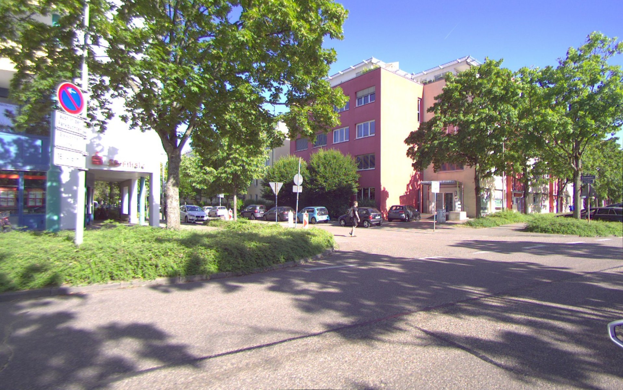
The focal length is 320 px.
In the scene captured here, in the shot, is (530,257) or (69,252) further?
(530,257)

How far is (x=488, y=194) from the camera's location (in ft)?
115

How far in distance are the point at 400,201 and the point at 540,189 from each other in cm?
2621

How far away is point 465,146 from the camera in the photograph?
20.7 meters

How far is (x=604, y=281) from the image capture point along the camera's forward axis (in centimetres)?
609

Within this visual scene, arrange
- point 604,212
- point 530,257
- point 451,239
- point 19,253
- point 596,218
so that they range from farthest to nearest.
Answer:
point 604,212
point 596,218
point 451,239
point 530,257
point 19,253

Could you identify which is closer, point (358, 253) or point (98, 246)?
point (98, 246)

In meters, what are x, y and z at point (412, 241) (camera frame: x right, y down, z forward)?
(4.01, 1.73, 12.99)

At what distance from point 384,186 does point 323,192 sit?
6.44m

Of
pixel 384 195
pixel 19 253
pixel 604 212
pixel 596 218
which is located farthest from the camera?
pixel 384 195

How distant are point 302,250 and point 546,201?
52.3 meters

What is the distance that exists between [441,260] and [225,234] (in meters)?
5.78

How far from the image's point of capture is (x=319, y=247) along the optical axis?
9852 mm

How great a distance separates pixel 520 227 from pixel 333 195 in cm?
1648

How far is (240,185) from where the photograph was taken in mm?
22096

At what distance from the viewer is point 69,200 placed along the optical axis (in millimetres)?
16071

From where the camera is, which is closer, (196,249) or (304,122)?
(196,249)

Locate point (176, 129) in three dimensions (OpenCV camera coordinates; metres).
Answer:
(-3.85, -1.82, 8.93)

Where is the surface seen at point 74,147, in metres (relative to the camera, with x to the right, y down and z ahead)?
(-5.00, -1.00, 6.68)

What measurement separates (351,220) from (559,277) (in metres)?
10.4

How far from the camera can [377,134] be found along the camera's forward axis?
3259cm

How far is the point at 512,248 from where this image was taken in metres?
10.9

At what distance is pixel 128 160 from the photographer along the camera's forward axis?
17.7 m
